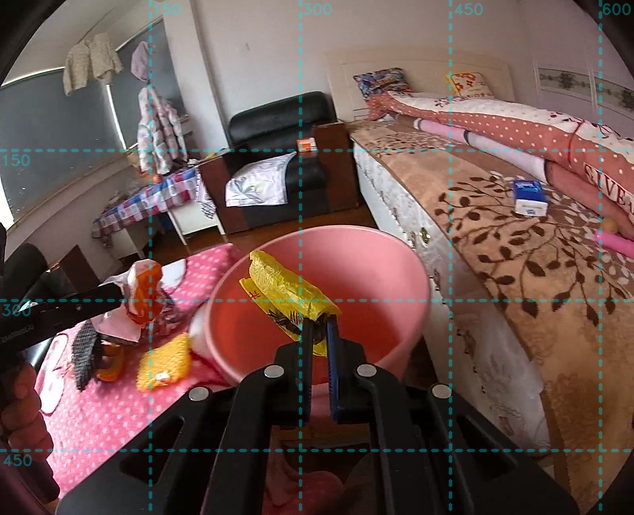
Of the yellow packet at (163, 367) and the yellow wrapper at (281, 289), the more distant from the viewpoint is the yellow packet.
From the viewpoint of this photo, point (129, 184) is 6.1 feet away.
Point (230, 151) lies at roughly 4.7 feet from the camera.
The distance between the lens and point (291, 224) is 5.1 feet.
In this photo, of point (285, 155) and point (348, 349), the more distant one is point (285, 155).
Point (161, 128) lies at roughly 4.7 feet from the camera.
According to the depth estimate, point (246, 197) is 4.7 feet from the camera.
